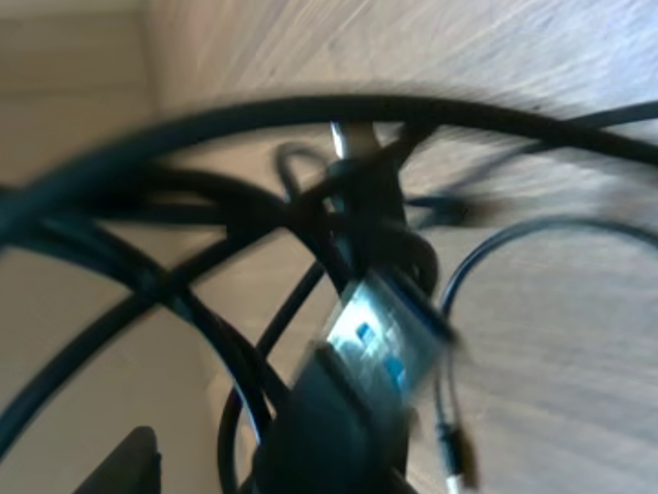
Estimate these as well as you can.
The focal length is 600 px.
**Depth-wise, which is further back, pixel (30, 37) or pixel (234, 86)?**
pixel (30, 37)

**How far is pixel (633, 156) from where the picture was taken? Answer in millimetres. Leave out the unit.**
171

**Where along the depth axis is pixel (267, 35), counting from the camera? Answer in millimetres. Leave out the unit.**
408

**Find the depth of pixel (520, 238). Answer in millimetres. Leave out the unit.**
226

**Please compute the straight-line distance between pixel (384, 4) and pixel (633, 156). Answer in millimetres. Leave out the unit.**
146

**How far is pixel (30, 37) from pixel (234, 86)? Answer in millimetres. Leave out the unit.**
495

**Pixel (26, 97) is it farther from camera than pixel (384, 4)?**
Yes

